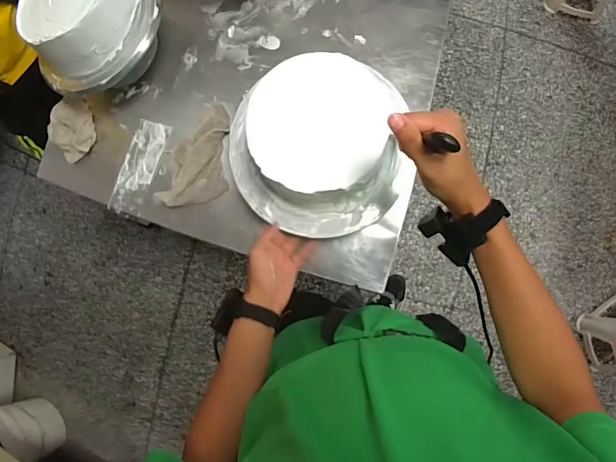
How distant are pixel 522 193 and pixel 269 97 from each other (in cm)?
119.7

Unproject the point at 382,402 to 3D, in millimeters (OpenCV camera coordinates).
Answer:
(64, 154, 361)

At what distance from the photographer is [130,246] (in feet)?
5.08

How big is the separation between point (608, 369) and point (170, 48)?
172.8 centimetres

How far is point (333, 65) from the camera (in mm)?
546

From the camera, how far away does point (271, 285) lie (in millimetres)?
595

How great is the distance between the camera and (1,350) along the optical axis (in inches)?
59.85

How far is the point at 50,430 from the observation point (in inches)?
53.76

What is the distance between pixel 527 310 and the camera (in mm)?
398

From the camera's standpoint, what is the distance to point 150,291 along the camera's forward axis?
1521 mm

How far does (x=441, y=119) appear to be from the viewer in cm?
38.8

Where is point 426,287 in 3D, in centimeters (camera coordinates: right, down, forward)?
(40.1, 20.0, 144.4)

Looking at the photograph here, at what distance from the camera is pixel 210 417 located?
468mm

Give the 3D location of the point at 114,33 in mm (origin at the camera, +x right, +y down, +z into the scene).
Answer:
(-348, -337, 652)
